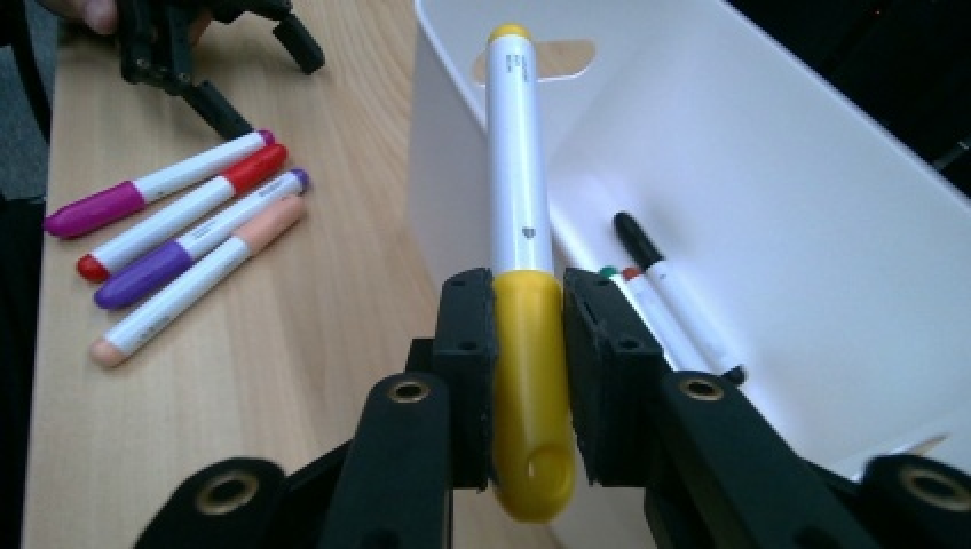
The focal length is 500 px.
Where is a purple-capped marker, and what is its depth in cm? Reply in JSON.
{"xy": [159, 266], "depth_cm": 26.0}
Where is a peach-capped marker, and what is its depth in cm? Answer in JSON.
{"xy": [129, 335], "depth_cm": 24.0}
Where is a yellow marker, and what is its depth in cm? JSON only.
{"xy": [534, 435], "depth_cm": 8.4}
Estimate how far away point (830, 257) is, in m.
0.25
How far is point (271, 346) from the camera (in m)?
0.26
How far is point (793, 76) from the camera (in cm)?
24.6
